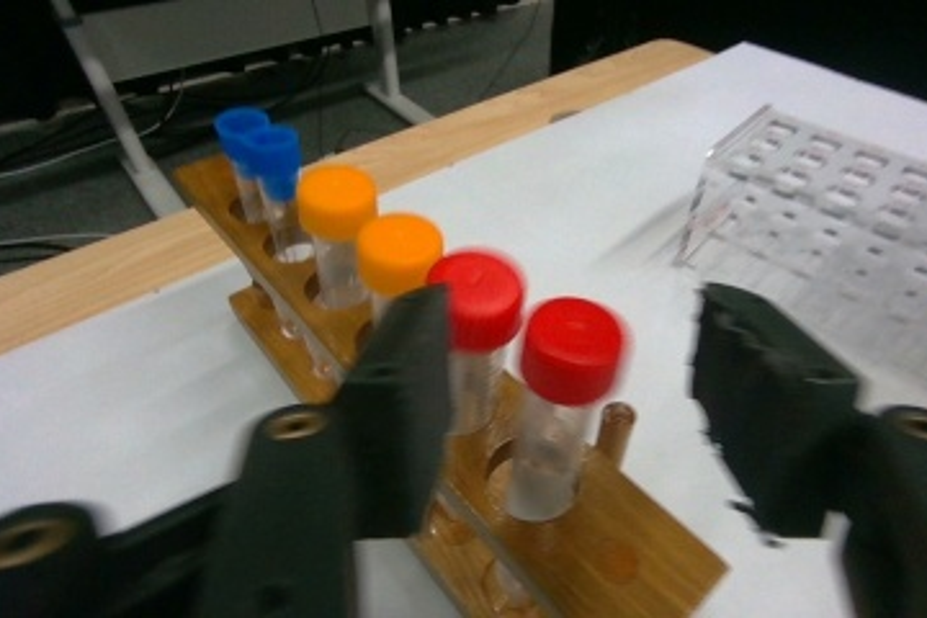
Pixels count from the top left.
If the red screw cap at pixel x=572, y=338 were nudged slightly to the left from the camera's view, would the red screw cap at pixel x=572, y=338 and the blue cap at pixel x=274, y=160 end up further apart or closer together?
Answer:
closer together
If the blue cap at pixel x=274, y=160 were pushed directly away from the red screw cap at pixel x=572, y=338, would it move to the left or right in the image?
Answer:
left
